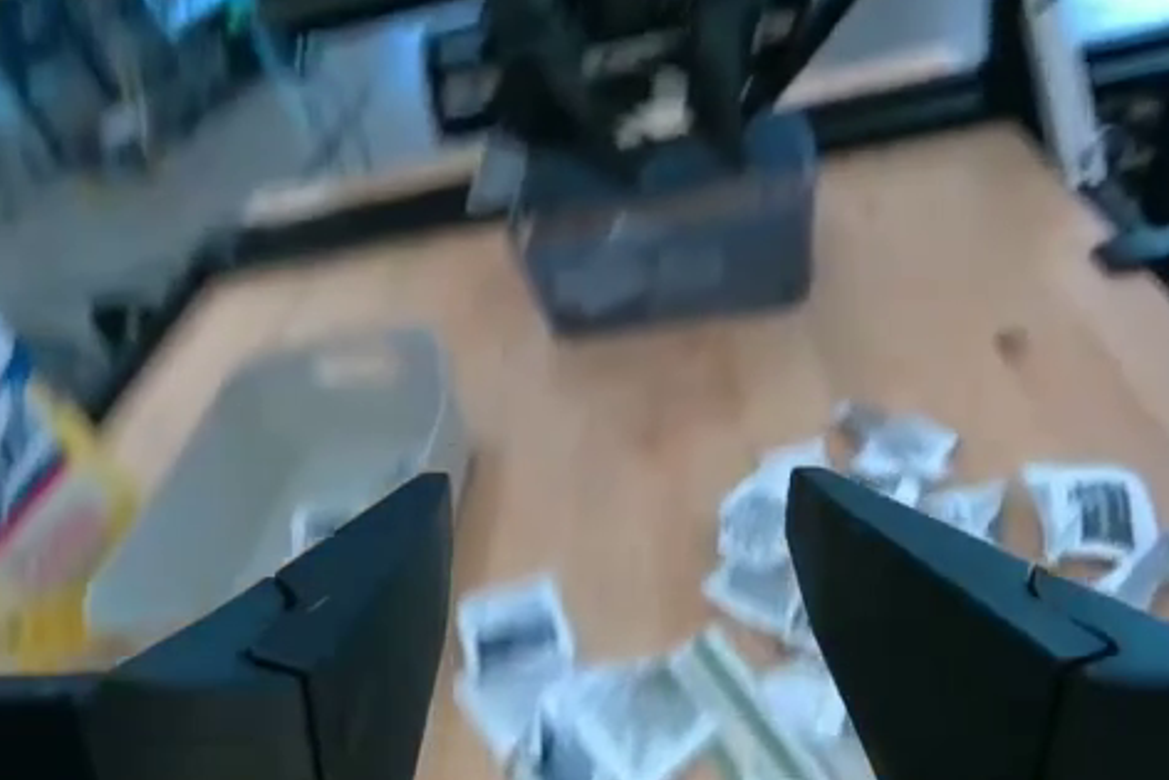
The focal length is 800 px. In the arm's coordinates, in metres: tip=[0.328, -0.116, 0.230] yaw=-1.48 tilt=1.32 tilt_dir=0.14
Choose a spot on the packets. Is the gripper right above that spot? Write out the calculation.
Packets: at (756, 526)
Where the gripper would land: below the image
Error right in the image ~ 0.044 m
Error up in the image ~ 0.184 m
Image right, in the arm's axes = (cos(yaw), sin(yaw)) = (cos(-1.48), sin(-1.48)) = (0.091, -0.996)
Image up, in the arm's axes = (-sin(yaw), cos(yaw)) = (0.996, 0.091)
Move = error right * image right + error up * image up = 0.044 * (0.091, -0.996) + 0.184 * (0.996, 0.091) = (0.187, -0.027) m
Target = tip + move = (0.328, -0.116) + (0.187, -0.027) = (0.515, -0.143) m
Distance to move = sqrt(0.187**2 + (-0.027)**2) = 0.189 m
Lined up (within 0.02 m)? 0.189 >= 0.02, so no
